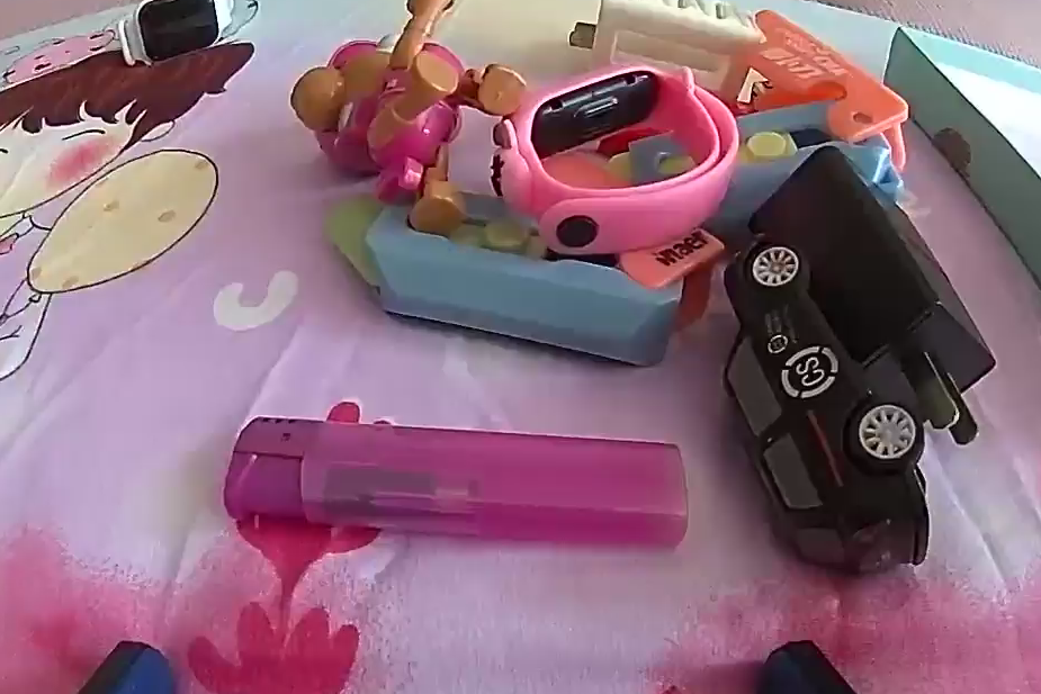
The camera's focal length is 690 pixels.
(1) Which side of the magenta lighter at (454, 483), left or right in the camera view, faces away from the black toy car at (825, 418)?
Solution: left
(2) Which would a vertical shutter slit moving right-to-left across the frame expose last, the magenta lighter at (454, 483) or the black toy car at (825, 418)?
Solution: the magenta lighter
